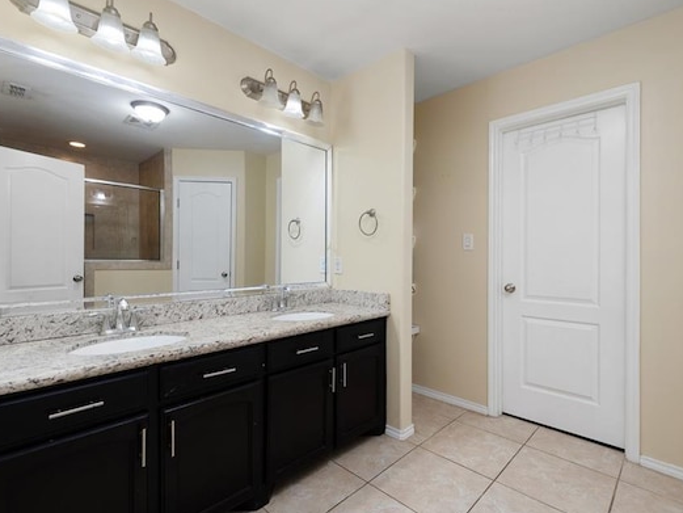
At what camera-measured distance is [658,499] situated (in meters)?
1.61

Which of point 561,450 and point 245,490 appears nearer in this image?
point 245,490

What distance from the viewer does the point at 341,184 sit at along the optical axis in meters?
2.57

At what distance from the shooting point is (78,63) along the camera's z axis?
1.58m

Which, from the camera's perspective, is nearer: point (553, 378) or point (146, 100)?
point (146, 100)

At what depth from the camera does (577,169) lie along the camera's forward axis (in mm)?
2161

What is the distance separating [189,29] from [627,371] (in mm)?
3023

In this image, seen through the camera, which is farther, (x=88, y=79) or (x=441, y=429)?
(x=441, y=429)

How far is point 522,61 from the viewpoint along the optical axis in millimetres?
2296

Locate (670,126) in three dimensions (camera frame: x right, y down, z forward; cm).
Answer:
(172, -68, 179)

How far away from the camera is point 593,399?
2.12m

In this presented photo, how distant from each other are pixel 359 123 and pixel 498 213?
1155mm

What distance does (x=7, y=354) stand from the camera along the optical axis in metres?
1.28

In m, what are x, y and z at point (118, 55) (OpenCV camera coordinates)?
(-1.01, -0.92, 1.69)

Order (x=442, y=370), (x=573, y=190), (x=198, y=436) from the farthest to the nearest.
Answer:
(x=442, y=370) > (x=573, y=190) > (x=198, y=436)

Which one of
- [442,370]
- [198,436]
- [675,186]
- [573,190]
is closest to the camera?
[198,436]

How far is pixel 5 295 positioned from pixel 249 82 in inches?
61.5

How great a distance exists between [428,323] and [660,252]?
1547 mm

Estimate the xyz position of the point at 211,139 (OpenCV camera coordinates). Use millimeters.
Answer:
(-727, -658, 2060)

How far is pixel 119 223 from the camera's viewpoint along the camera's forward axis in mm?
1737

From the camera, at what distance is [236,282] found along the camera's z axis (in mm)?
2164

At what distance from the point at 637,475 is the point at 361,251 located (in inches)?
76.1

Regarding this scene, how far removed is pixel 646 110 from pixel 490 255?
1.17m
